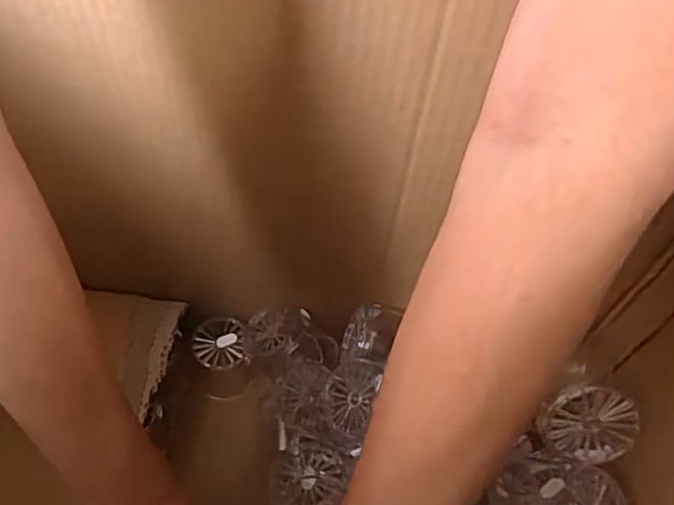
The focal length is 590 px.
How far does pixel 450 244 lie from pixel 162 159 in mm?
217

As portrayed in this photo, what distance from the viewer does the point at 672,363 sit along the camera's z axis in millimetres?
351

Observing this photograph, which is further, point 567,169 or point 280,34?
point 280,34

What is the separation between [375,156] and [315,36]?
79 millimetres

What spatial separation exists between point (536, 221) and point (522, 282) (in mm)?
19

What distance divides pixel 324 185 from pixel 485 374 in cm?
19.4

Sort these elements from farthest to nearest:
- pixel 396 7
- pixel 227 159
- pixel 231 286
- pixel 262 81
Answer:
pixel 231 286 → pixel 227 159 → pixel 262 81 → pixel 396 7

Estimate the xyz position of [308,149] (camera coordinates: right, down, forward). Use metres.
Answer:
(-0.019, -0.059, 0.354)

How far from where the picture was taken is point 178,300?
495 mm

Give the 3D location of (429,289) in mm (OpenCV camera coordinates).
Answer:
(33, 15, 228)

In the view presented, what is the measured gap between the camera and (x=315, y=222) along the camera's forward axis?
40.4 centimetres

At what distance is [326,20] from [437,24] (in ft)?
0.16

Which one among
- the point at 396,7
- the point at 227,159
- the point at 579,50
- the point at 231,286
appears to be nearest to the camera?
the point at 579,50

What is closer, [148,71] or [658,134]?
[658,134]

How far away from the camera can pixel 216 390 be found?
51.2 cm

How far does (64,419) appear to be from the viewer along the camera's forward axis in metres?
0.25

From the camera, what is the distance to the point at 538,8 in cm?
19.3

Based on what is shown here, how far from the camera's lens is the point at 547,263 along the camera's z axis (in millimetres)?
194

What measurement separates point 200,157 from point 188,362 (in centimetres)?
21.1

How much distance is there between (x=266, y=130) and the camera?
346mm

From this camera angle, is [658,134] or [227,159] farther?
[227,159]

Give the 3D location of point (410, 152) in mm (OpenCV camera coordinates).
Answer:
(38, -54, 346)

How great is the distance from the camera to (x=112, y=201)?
0.39 meters
